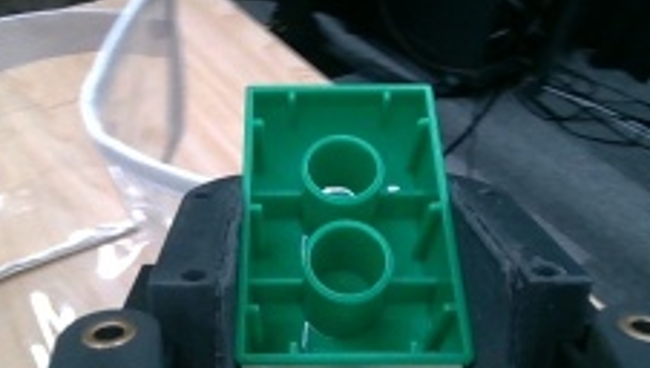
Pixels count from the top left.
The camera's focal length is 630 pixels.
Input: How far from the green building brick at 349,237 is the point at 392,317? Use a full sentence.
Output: The 3D distance between the point at 392,317 and the green building brick at 349,237 comes to 14 mm.
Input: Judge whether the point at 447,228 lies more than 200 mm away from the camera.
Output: No
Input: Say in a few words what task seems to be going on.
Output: Gripping a toy building brick
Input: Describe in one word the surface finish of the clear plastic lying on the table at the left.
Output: Shiny
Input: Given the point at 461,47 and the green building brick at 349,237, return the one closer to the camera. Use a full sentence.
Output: Between the green building brick at 349,237 and the point at 461,47, the nearer to the camera turns out to be the green building brick at 349,237.
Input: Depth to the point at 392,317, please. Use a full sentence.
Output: From the viewpoint of this photo, the point at 392,317 is 96 mm away.
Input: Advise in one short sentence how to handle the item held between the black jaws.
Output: Grip it firmly by its opposite sides so it doesn't slip or tilt.
